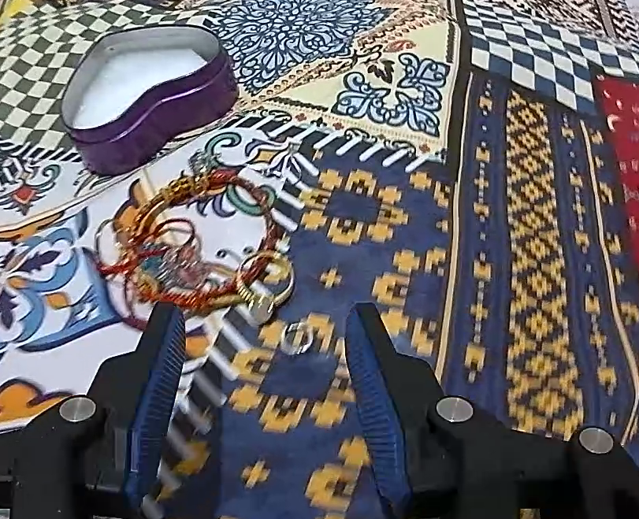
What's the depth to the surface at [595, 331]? 0.157 m
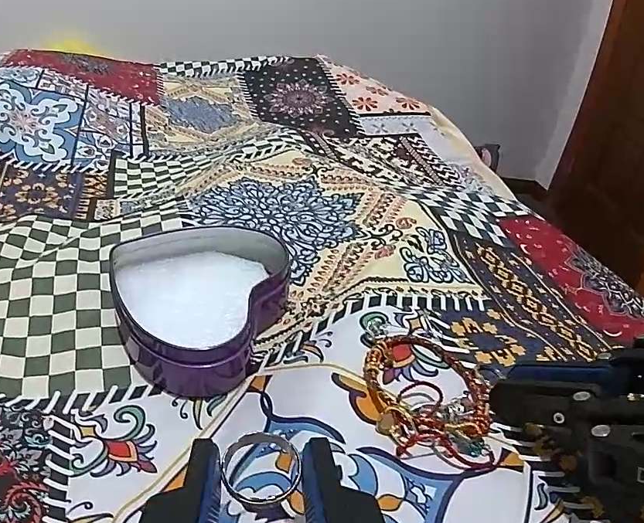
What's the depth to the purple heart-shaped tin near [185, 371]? 0.207 m
